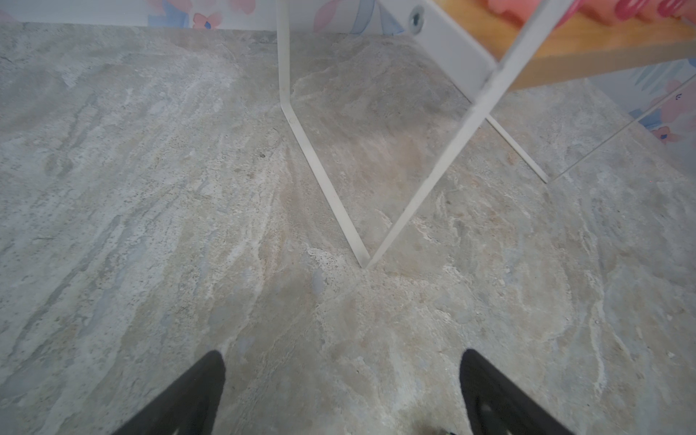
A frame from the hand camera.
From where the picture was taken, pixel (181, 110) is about 10 inches away.
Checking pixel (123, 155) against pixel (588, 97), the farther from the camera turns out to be pixel (588, 97).
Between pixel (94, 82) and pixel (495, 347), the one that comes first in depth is pixel (495, 347).
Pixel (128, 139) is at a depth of 9 inches.
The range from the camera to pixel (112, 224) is 7 inches.
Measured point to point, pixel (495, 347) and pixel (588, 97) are 22 inches apart.
